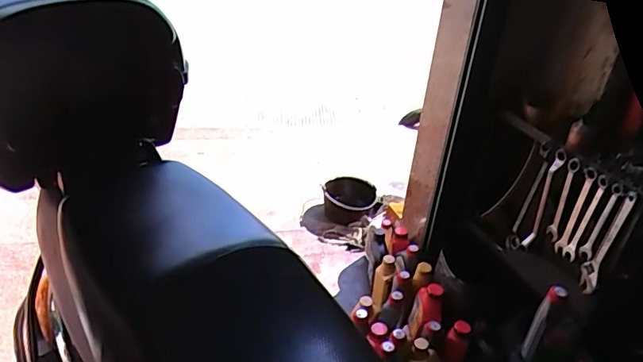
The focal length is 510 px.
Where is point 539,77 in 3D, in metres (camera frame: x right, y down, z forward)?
(0.637, -0.303, 1.481)

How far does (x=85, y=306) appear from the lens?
78.7cm

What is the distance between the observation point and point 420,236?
1.884 metres

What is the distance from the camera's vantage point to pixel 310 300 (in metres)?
0.788

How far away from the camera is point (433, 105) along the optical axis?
1763mm

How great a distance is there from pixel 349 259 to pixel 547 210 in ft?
2.877

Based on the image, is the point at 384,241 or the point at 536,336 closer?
the point at 536,336

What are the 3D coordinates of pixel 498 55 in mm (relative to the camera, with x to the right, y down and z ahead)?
(525, -370, 1501)

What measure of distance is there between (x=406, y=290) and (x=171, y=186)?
1047 mm

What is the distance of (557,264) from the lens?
1.449m

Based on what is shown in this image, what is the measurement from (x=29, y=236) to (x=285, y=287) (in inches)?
72.11

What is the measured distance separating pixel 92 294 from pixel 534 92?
128.4cm

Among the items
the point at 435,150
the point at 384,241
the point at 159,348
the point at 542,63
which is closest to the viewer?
the point at 159,348

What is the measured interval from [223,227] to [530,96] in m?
1.066

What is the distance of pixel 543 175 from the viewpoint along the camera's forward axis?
141.0 centimetres

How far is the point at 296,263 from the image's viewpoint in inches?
33.55

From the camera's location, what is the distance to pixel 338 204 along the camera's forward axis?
93.62 inches

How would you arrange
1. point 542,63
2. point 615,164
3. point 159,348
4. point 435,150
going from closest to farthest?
point 159,348
point 615,164
point 542,63
point 435,150

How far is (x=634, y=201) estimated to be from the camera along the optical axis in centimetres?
117.5

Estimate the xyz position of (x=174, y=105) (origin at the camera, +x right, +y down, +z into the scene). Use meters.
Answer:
(-0.279, -0.142, 0.961)

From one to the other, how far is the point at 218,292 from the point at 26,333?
475 mm

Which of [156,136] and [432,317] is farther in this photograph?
[432,317]

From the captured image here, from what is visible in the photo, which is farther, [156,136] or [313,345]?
[156,136]
